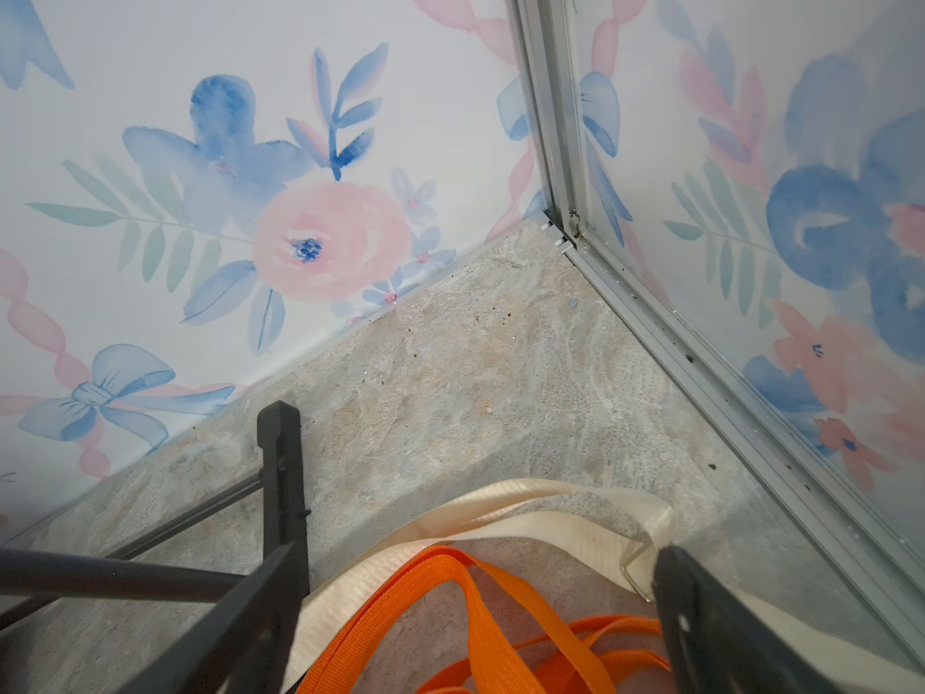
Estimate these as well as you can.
1. Give the lateral move that would center the gripper on the orange bag near (x=577, y=671).
Looks like 44 millimeters to the right.
2. Determine the axial distance between the fingertips and the orange bag near (x=577, y=671).
Estimated 40 millimeters.
